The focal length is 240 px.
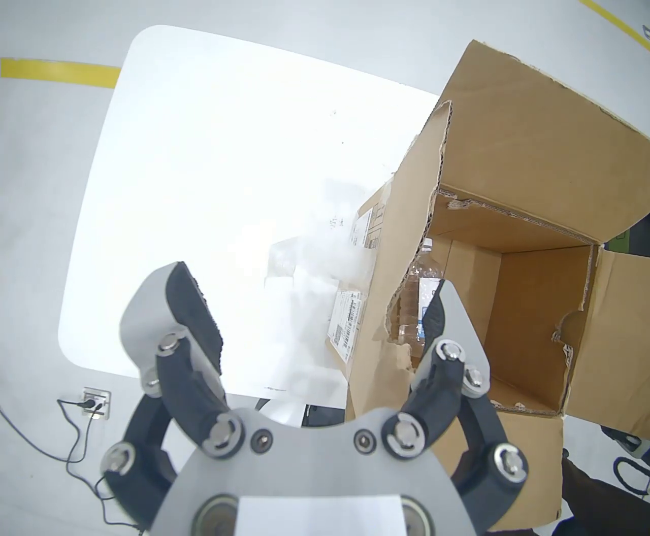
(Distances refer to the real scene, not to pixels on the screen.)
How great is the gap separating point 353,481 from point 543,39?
2206mm

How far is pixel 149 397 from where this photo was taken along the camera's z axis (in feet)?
0.26

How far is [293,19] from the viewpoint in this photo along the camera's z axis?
3.340 ft

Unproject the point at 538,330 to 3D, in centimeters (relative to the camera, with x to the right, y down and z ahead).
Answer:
(33.4, 9.1, 34.8)

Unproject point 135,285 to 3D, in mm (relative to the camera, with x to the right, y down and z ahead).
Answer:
(-289, 24, 377)

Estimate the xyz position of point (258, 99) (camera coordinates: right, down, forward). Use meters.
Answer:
(-0.098, -0.288, 0.400)

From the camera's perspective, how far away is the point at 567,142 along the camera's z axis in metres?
0.21

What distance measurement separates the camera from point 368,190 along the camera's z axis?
0.42 metres

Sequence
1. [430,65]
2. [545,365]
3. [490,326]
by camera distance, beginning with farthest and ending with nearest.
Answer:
[430,65]
[490,326]
[545,365]

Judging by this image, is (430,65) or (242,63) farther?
(430,65)

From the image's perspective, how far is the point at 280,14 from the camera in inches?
39.78

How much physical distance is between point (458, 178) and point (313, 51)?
1181 millimetres

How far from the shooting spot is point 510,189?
0.25m

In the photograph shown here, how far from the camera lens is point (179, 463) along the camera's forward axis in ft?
3.02

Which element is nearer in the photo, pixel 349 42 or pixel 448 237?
pixel 448 237

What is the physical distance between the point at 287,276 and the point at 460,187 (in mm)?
273

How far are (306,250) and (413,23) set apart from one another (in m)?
1.44

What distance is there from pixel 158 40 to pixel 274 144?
0.889ft

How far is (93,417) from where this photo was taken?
0.90 meters

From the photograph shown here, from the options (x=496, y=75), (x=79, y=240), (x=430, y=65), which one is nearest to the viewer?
(x=496, y=75)

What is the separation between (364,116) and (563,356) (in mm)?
474

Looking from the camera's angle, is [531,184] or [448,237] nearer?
[531,184]

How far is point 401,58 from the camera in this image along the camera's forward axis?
1.08 m
